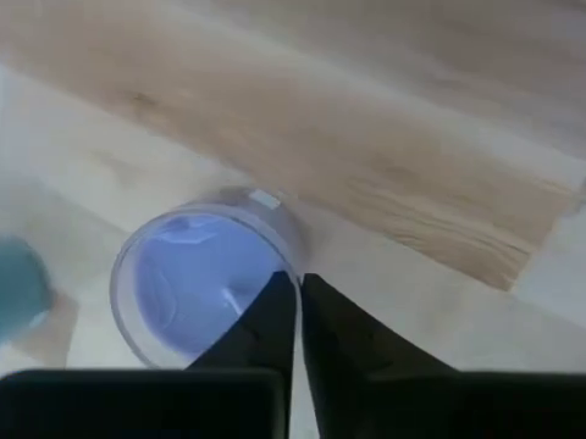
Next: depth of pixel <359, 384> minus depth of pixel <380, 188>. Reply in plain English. Approximately -7.0 cm.
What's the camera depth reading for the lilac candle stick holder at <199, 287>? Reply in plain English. It's about 12.2 cm away.
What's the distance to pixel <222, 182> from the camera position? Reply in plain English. It's 13.9 cm away.
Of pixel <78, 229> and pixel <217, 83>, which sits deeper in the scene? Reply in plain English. That's pixel <78, 229>.
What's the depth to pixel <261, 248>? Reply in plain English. Estimated at 12.1 cm.
